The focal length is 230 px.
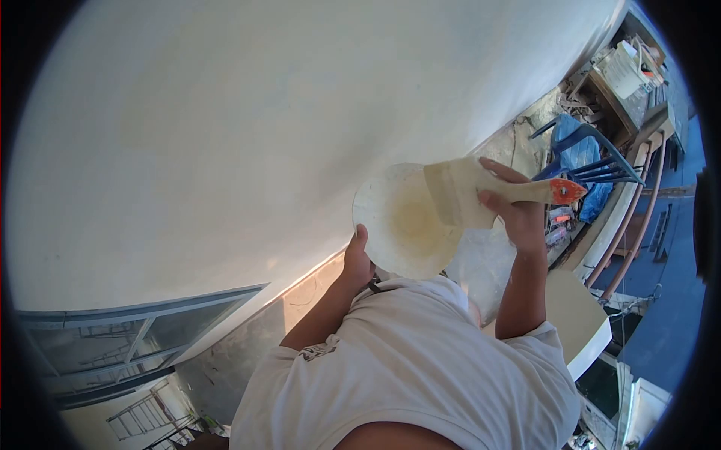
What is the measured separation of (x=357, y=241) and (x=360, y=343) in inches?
7.43

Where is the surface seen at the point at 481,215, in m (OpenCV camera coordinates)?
(0.157, -0.014, 0.271)

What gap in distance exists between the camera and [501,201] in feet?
0.773

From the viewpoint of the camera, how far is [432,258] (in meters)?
0.429

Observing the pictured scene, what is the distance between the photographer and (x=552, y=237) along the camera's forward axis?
1.046m

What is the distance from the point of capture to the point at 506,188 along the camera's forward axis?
22.8cm

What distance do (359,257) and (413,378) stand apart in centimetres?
24.6

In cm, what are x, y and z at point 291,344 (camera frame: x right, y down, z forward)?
(-12.4, 21.0, 35.9)

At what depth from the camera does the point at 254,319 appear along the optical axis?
58.41 inches

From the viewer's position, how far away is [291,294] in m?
1.480

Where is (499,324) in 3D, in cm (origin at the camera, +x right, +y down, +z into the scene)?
(24.1, 17.2, 32.3)

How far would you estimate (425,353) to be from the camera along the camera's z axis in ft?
0.699

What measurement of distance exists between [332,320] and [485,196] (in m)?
0.312

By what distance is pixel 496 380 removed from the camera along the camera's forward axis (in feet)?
0.512

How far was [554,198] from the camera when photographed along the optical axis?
183 millimetres
